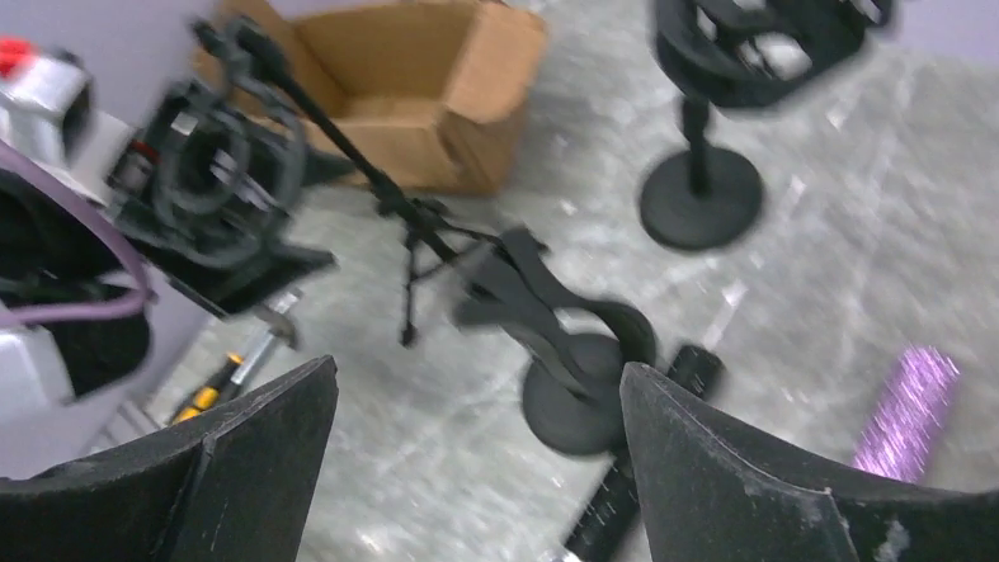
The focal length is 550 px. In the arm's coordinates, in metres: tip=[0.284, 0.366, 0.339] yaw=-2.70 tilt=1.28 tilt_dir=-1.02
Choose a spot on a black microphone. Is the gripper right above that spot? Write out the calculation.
Black microphone: pixel (622, 495)
Where the gripper would land: (636, 475)
Offset right in the picture: about -0.008 m
Offset up in the picture: about -0.016 m
Picture right, in the arm's axes = (cos(yaw), sin(yaw)) = (cos(-2.70), sin(-2.70)) = (-0.904, -0.427)
Picture up, in the arm's axes = (-sin(yaw), cos(yaw)) = (0.427, -0.904)
Move = offset right * picture right + offset up * picture up = -0.008 * (-0.904, -0.427) + (-0.016) * (0.427, -0.904) = (0.000, 0.018) m
Target = tip + move = (0.284, 0.366) + (0.000, 0.018) = (0.284, 0.384) m
Distance to move = sqrt(0.000^2 + 0.018^2) = 0.018 m
Lined up (within 0.02 m)? 0.018 < 0.02, so yes
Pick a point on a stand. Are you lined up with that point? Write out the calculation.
Stand: pixel (571, 406)
Where the gripper would land: (636, 475)
Offset right in the picture: about -0.046 m
Offset up in the picture: about 0.055 m
Picture right, in the arm's axes = (cos(yaw), sin(yaw)) = (cos(-2.70), sin(-2.70)) = (-0.904, -0.427)
Picture up, in the arm's axes = (-sin(yaw), cos(yaw)) = (0.427, -0.904)
Move = offset right * picture right + offset up * picture up = -0.046 * (-0.904, -0.427) + 0.055 * (0.427, -0.904) = (0.065, -0.030) m
Target = tip + move = (0.284, 0.366) + (0.065, -0.030) = (0.349, 0.336) m
Distance to move = sqrt(0.065^2 + (-0.030)^2) = 0.072 m
Lined up (within 0.02 m)? 0.072 >= 0.02, so no
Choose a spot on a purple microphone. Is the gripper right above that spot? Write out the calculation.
Purple microphone: pixel (908, 412)
Where the gripper would land: (636, 475)
Offset right in the picture: about 0.187 m
Offset up in the picture: about 0.032 m
Picture right, in the arm's axes = (cos(yaw), sin(yaw)) = (cos(-2.70), sin(-2.70)) = (-0.904, -0.427)
Picture up, in the arm's axes = (-sin(yaw), cos(yaw)) = (0.427, -0.904)
Move = offset right * picture right + offset up * picture up = 0.187 * (-0.904, -0.427) + 0.032 * (0.427, -0.904) = (-0.155, -0.109) m
Target = tip + move = (0.284, 0.366) + (-0.155, -0.109) = (0.129, 0.257) m
Distance to move = sqrt((-0.155)^2 + (-0.109)^2) = 0.189 m
Lined up (within 0.02 m)? 0.189 >= 0.02, so no
